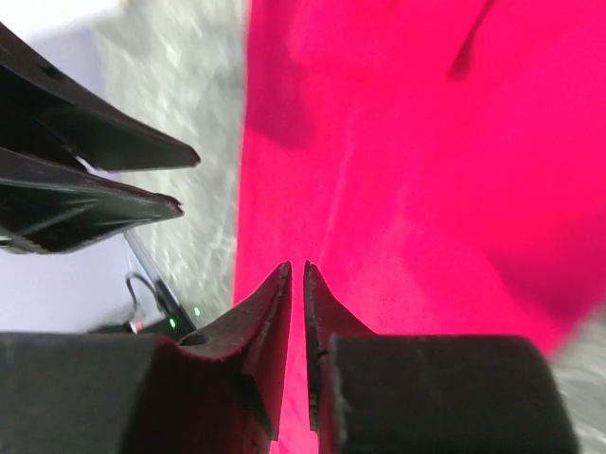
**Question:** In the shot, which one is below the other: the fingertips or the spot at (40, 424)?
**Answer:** The spot at (40, 424)

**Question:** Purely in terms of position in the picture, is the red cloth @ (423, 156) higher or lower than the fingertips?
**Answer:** Higher

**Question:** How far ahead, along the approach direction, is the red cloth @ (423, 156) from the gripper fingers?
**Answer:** About 37 millimeters

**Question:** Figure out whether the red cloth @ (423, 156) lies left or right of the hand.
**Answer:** Right

